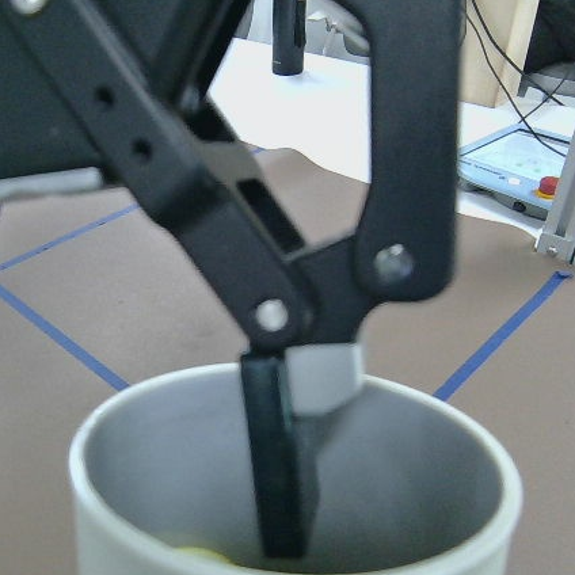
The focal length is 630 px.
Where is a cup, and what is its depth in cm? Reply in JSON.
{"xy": [422, 494], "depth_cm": 14.4}
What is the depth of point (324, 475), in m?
0.155
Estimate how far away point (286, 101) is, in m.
1.270
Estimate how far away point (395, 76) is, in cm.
9.1
